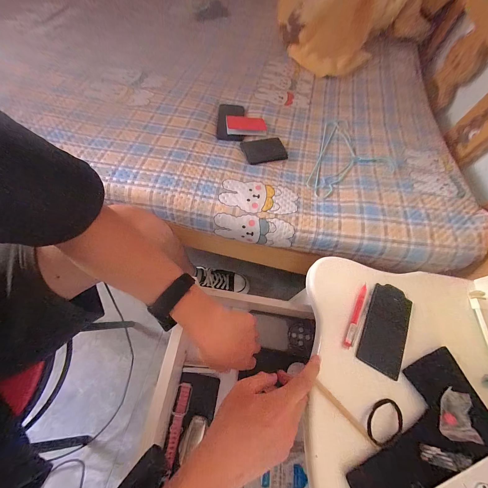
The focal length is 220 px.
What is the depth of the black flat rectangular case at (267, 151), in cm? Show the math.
Endpoints: (243, 153), (285, 148)
Physical span: about 11.3 cm
Span in the image = sqrt((285 - 243)^2 + (153 - 148)^2) = 42 px
Distance from the camera = focal length * physical span / span in the image = 220 * 11.3 / 42 = 59.2 cm
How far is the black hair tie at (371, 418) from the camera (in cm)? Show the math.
Endpoints: (383, 398), (383, 446)
Physical span: about 6.7 cm
Span in the image = 446 - 398 = 48 px
Distance from the camera = focal length * physical span / span in the image = 220 * 6.7 / 48 = 30.7 cm
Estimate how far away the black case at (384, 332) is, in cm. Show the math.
Endpoints: (396, 287), (374, 369)
Physical span: about 14.2 cm
Span in the image = sqrt((396 - 374)^2 + (369 - 287)^2) = 85 px
Distance from the camera = focal length * physical span / span in the image = 220 * 14.2 / 85 = 36.8 cm
